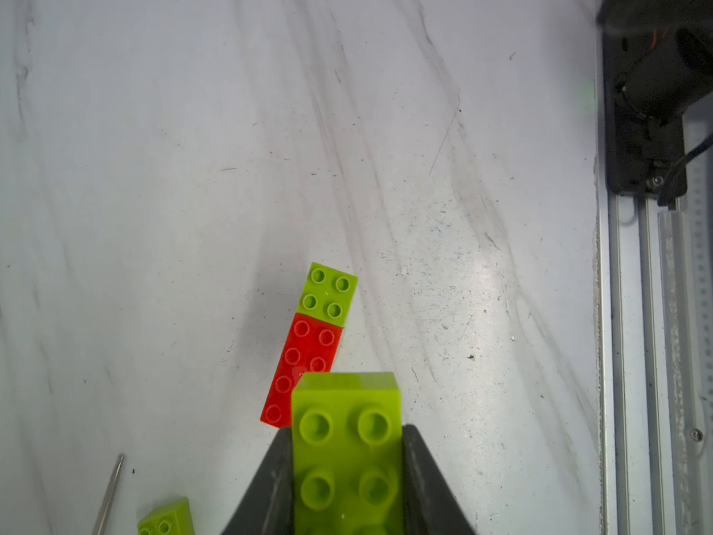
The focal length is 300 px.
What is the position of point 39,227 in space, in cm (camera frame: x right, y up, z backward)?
(-30.3, 3.5, -27.6)

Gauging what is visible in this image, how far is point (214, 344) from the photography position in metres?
0.27

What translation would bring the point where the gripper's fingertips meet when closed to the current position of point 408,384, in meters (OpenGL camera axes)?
(0.050, -0.048, -0.179)

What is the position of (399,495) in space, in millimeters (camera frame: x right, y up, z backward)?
(12, -60, -84)

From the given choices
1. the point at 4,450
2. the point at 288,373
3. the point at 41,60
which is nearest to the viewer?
the point at 288,373

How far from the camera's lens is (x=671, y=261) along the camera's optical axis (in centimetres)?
30.6

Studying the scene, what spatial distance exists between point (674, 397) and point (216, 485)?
417 mm

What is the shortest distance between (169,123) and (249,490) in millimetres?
340

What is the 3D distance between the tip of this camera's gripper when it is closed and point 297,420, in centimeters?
1.9

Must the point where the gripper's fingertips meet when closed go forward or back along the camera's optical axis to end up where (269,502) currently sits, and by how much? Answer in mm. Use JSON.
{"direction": "back", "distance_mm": 30}

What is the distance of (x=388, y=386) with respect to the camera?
0.09 metres

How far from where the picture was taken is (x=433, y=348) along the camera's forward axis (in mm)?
280

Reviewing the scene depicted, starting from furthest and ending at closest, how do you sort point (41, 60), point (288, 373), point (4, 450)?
point (41, 60)
point (4, 450)
point (288, 373)

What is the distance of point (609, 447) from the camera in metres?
0.28

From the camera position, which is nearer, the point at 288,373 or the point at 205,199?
the point at 288,373

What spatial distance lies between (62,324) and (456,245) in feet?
1.23

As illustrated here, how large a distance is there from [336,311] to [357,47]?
0.28m

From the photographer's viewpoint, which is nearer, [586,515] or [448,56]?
[586,515]

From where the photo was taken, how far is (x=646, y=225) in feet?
1.02

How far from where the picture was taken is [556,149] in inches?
12.57

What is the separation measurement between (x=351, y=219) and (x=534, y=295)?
18.7cm

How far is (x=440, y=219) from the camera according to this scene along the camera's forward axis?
30.0cm

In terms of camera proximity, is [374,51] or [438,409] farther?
[374,51]

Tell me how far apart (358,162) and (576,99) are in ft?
0.80

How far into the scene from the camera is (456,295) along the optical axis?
0.29 metres

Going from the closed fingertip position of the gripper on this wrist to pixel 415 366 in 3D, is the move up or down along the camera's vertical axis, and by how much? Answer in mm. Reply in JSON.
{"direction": "down", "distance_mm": 34}

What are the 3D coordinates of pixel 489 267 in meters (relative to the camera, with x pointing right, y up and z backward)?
(0.128, 0.000, -0.295)
